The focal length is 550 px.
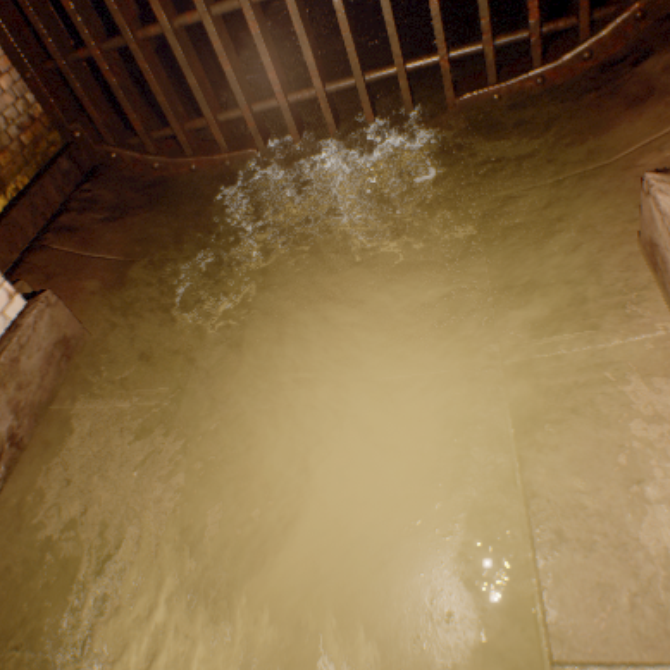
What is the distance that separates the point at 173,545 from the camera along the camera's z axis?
238cm

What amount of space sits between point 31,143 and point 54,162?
19 centimetres

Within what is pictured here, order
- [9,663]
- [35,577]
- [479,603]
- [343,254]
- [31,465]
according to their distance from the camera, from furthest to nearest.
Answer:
[343,254]
[31,465]
[35,577]
[9,663]
[479,603]

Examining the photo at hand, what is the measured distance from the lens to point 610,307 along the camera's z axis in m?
2.32

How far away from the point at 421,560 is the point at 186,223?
9.71 feet

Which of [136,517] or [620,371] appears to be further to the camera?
[136,517]

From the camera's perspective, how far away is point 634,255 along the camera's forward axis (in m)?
2.44

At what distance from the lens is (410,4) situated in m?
6.64

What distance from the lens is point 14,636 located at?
2155 mm

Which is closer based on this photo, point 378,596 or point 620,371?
point 378,596

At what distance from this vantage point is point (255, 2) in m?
3.62

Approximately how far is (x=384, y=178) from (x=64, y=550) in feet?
9.75

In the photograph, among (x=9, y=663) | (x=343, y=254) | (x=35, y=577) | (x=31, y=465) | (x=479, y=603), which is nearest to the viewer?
(x=479, y=603)

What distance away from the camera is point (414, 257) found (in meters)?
3.21

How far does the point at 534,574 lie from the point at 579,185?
2.02m

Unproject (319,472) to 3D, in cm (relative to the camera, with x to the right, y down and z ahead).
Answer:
(-7, 58, 240)

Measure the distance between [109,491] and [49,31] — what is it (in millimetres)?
3354

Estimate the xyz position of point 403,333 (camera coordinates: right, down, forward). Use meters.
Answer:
(0.35, -0.02, 2.81)

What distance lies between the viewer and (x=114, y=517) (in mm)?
2414

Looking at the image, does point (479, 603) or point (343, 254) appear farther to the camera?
point (343, 254)

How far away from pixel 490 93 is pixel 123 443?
128 inches

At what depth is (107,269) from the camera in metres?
3.73

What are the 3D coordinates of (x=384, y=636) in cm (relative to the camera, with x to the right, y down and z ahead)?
(17, 99, 189)
